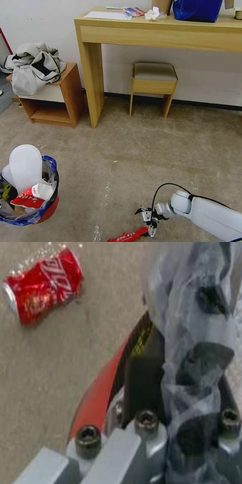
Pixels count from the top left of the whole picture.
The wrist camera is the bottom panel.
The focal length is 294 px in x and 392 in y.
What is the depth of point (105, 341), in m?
0.525
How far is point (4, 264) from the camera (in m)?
0.512
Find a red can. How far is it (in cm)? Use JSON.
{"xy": [42, 286], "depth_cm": 48.1}
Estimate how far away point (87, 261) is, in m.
0.563
